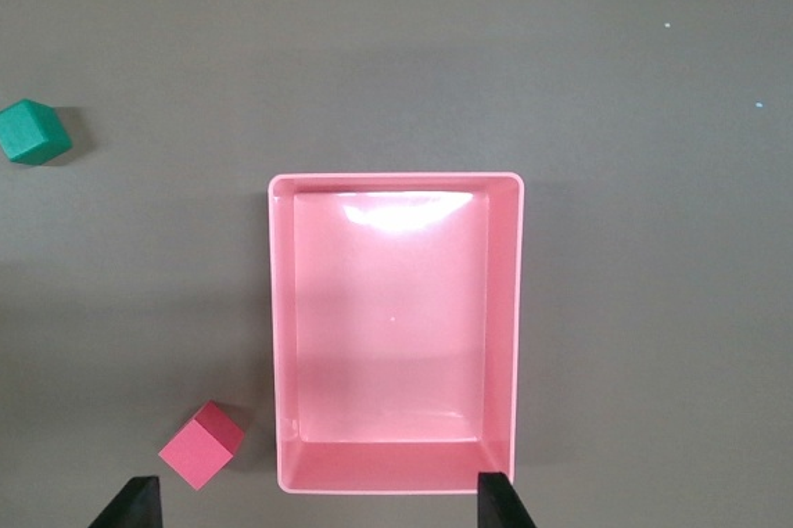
Query: The gripper's maximum opening is 5 centimetres. Is the green cube at pixel <29, 132> too wide to go between the fingers? Answer yes or no.
Result: yes
Query: Relative to the pink tray at pixel <397, 265>, is the green cube at pixel <29, 132> on the left or the right in the image?
Result: left
Query: In this photo, would you say the green cube at pixel <29, 132> is down or up from the pink tray at pixel <397, 265>?
Result: up
